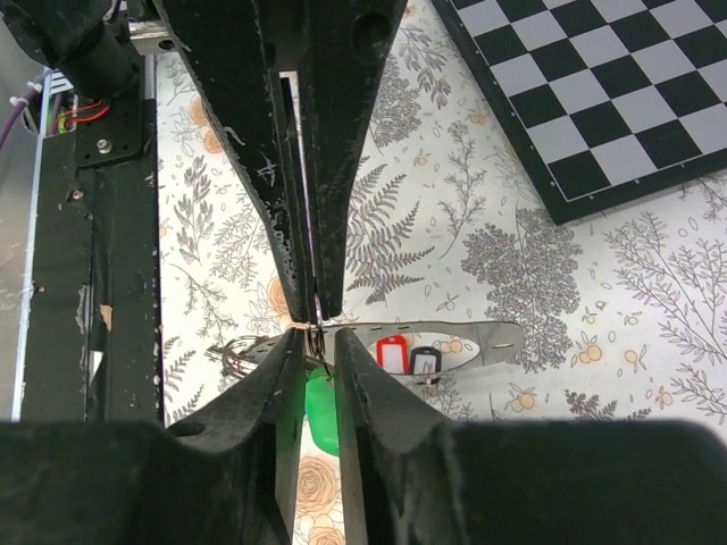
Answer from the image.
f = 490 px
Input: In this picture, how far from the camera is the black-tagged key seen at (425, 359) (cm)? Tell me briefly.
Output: Somewhere near 36.0 centimeters.
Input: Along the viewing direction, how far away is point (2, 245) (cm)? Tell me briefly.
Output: 43.6 centimeters.
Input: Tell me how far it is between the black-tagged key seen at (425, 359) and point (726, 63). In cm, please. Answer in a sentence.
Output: The distance is about 34.0 centimeters.
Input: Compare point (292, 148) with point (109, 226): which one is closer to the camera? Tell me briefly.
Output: Point (292, 148), I think.
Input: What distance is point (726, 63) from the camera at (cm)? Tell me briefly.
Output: 41.6 centimeters.
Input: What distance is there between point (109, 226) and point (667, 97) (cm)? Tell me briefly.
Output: About 48.5 centimeters.
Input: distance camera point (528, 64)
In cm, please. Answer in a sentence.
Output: I'd estimate 43.4 centimeters.
